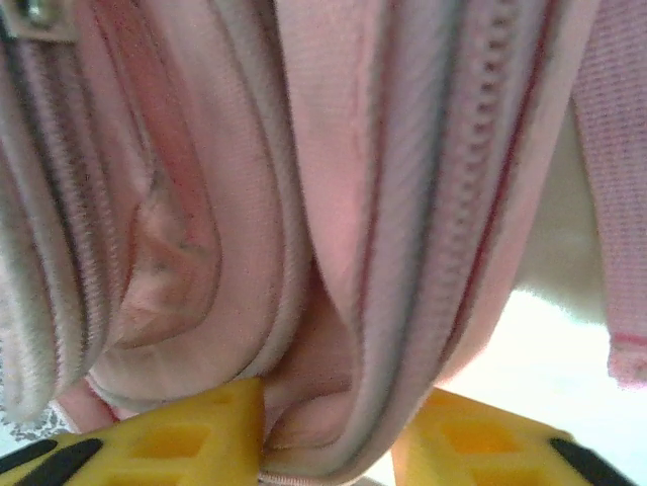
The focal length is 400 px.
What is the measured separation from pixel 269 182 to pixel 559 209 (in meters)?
0.059

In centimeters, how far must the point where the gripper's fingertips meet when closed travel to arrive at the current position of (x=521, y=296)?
5.2

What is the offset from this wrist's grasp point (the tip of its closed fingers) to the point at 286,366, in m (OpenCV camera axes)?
(-0.010, -0.007, 0.002)

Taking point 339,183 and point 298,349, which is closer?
point 339,183

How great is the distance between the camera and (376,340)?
6.3 cm

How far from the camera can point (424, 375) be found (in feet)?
0.210

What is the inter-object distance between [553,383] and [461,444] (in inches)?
1.90

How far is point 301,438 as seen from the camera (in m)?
0.082

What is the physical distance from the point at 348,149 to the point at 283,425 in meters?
0.063

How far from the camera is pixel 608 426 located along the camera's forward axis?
9.9 centimetres

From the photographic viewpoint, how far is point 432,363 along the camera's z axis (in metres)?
0.064

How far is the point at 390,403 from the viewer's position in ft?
0.218

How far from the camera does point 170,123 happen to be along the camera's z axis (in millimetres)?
82

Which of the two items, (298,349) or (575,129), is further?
(298,349)

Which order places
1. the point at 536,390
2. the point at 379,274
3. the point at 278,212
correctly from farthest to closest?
the point at 536,390 > the point at 278,212 > the point at 379,274

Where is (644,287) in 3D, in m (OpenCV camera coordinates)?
(0.061, 0.007, 0.074)

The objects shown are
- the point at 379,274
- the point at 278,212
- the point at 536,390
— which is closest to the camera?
the point at 379,274

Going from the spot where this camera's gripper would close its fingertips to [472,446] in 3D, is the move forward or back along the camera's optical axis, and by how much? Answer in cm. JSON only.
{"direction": "back", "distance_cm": 2.1}

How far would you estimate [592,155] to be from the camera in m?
0.073

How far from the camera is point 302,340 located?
3.64 inches

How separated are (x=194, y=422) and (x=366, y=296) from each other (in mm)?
39

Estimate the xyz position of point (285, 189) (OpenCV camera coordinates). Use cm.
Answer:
(-0.8, -1.1, 8.0)

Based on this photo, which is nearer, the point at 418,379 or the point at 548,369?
the point at 418,379

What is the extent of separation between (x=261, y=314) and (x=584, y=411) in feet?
0.283

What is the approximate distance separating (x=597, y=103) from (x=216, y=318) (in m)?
0.090

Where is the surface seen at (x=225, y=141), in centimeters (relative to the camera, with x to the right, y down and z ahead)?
(-2.0, -2.1, 8.0)

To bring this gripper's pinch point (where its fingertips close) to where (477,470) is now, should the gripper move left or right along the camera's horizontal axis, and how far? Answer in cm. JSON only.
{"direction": "right", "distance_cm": 2.2}
